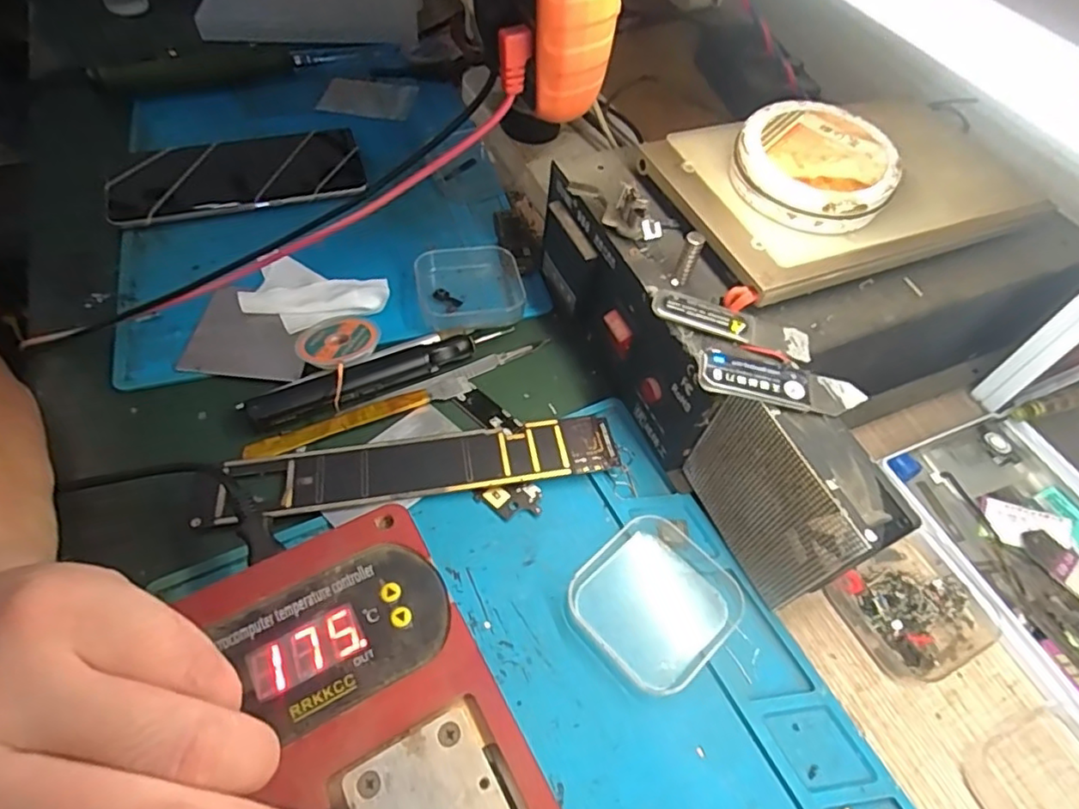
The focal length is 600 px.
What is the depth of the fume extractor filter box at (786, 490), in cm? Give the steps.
Opposite edges: (727, 397), (844, 572)
Real size across the view ≈ 9.3 cm
Apparent size = √((844 - 727)² + (572 - 397)²) = 211 px
Depth = focal length × real size / apparent size = 600 × 9.3 / 211 = 26.4 cm
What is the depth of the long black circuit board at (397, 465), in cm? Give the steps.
Opposite edges: (237, 478), (608, 430)
Real size across the view ≈ 19.0 cm
Apparent size = √((608 - 237)² + (478 - 430)²) = 374 px
Depth = focal length × real size / apparent size = 600 × 19.0 / 374 = 30.5 cm
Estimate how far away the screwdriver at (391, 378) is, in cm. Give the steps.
Opposite edges: (247, 419), (512, 330)
Real size across the view ≈ 15.4 cm
Apparent size = √((512 - 247)² + (419 - 330)²) = 280 px
Depth = focal length × real size / apparent size = 600 × 15.4 / 280 = 33.0 cm
